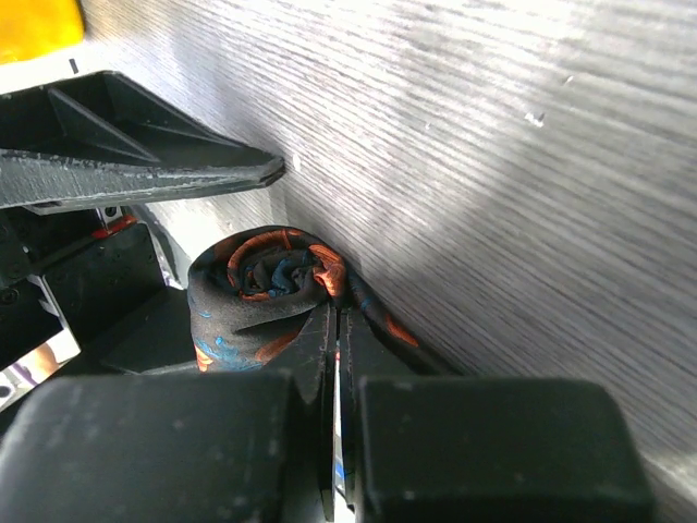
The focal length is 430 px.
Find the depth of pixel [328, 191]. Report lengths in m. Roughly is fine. 0.13
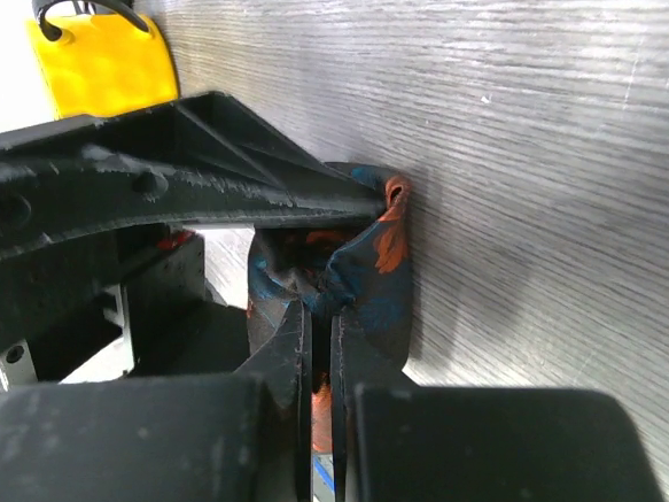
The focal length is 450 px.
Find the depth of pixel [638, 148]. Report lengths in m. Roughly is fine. 0.09
